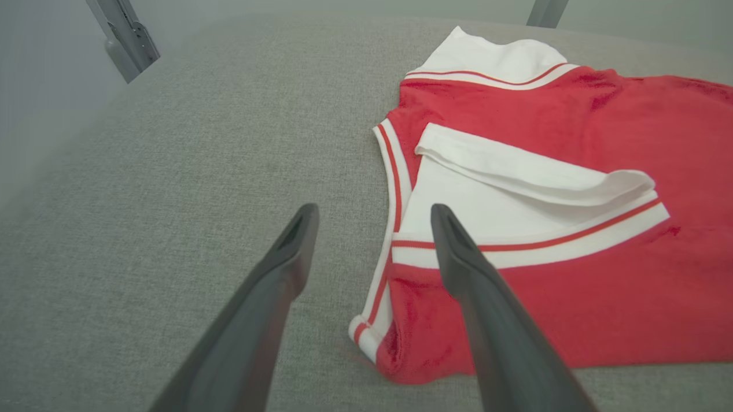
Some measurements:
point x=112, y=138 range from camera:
22.0 cm
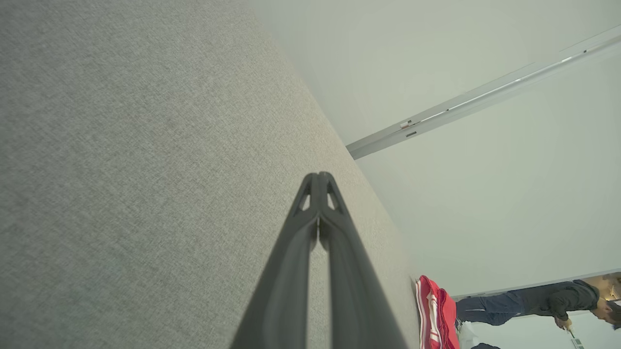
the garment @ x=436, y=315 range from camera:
48.8 cm
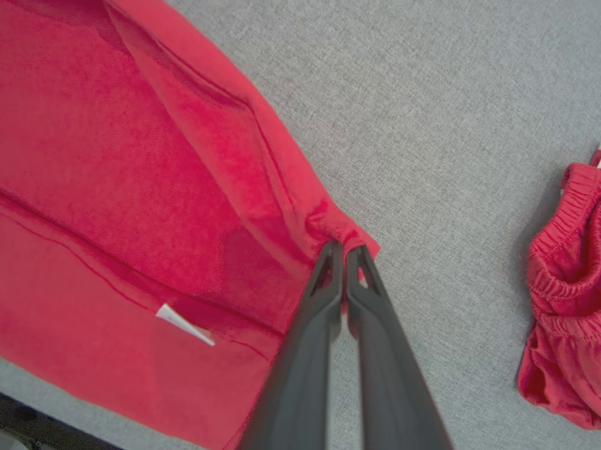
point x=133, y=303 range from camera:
15.4 cm
